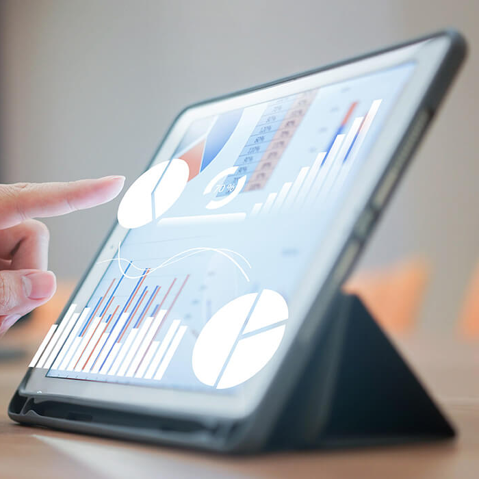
The tablet at pixel x=241, y=240 sits 48.5 cm from the camera.
Measured point to point, the tablet at pixel x=241, y=240 and the tablet case at pixel x=323, y=389 are 7.6 cm apart.
Taking depth into account, point x=332, y=149 and point x=334, y=271 are 6.3 cm apart.
Of the tablet case at pixel x=323, y=389 and point x=139, y=324, the one in front from the camera's view is the tablet case at pixel x=323, y=389.
Point x=332, y=149 appears at a camera distance of 47.3 cm.
